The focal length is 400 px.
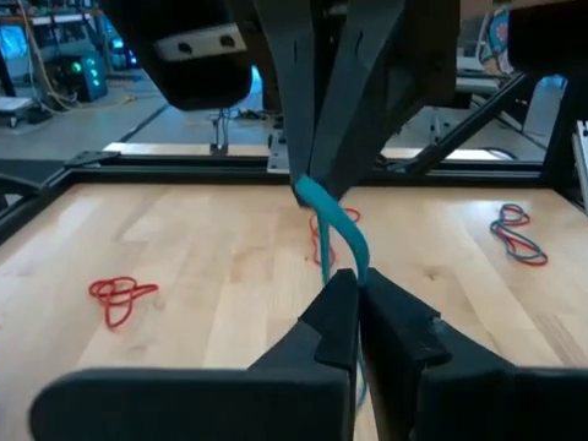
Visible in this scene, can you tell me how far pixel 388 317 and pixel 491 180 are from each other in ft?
1.94

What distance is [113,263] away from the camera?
0.42 meters

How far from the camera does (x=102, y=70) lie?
14.712 feet

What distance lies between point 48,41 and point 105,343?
491.8 cm

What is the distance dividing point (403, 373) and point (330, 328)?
14 millimetres

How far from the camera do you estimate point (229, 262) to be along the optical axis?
42.0 cm

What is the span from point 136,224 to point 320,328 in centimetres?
46.1

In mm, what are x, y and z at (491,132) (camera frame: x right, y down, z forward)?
(1682, -745, 3263)

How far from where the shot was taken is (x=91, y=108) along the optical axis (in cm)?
414.0

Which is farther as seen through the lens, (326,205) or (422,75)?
(422,75)

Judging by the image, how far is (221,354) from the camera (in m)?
0.31

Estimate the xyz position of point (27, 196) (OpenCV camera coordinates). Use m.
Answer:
(-0.332, -0.030, 0.515)

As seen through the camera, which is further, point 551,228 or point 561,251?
point 551,228

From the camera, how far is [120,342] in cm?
32.3

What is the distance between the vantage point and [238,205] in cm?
53.5

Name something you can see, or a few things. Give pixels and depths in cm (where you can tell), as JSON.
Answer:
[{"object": "teal-blue rubber band", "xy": [339, 239]}, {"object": "tabletop", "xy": [219, 265], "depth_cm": 41.6}]

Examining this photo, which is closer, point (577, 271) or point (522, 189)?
point (577, 271)

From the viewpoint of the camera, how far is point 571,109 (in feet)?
1.76
